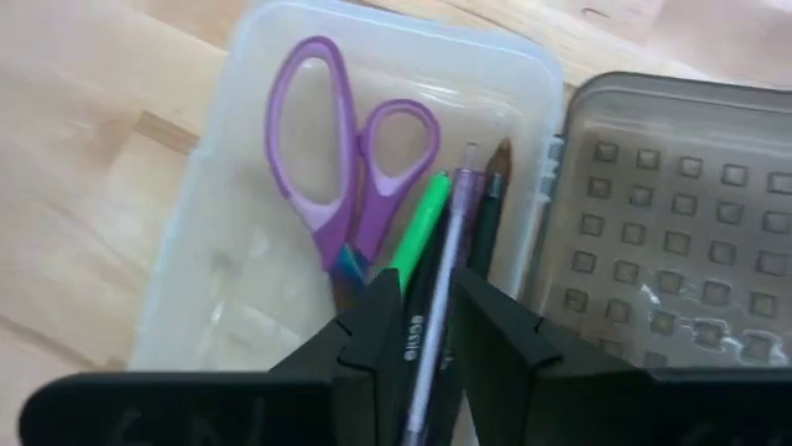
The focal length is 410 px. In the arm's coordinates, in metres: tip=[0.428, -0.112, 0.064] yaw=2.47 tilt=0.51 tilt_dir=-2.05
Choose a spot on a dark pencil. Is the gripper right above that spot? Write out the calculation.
Dark pencil: at (491, 205)
Where the gripper would land: (432, 286)
Error right in the image ≈ 0.026 m
Error up in the image ≈ 0.035 m
Image right, in the arm's axes = (cos(yaw), sin(yaw)) = (cos(2.47), sin(2.47)) = (-0.783, 0.622)
Image up, in the arm's axes = (-sin(yaw), cos(yaw)) = (-0.622, -0.783)
Move = error right × image right + error up × image up = 0.026 × (-0.783, 0.622) + 0.035 × (-0.622, -0.783) = (-0.042, -0.011) m
New position = tip + move = (0.428, -0.112) + (-0.042, -0.011) = (0.386, -0.123) m
Length of the move = √((-0.042)² + (-0.011)²) = 0.043 m
Lined up (within 0.02 m)? 0.043 ≥ 0.02, so no
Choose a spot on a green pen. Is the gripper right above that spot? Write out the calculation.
Green pen: at (421, 236)
Where the gripper would land: (432, 286)
Error right in the image ≈ -0.004 m
Error up in the image ≈ 0.021 m
Image right, in the arm's axes = (cos(yaw), sin(yaw)) = (cos(2.47), sin(2.47)) = (-0.783, 0.622)
Image up, in the arm's axes = (-sin(yaw), cos(yaw)) = (-0.622, -0.783)
Move = error right × image right + error up × image up = -0.004 × (-0.783, 0.622) + 0.021 × (-0.622, -0.783) = (-0.010, -0.019) m
New position = tip + move = (0.428, -0.112) + (-0.010, -0.019) = (0.418, -0.131) m
Length of the move = √((-0.010)² + (-0.019)²) = 0.021 m
Lined up (within 0.02 m)? 0.021 ≥ 0.02, so no
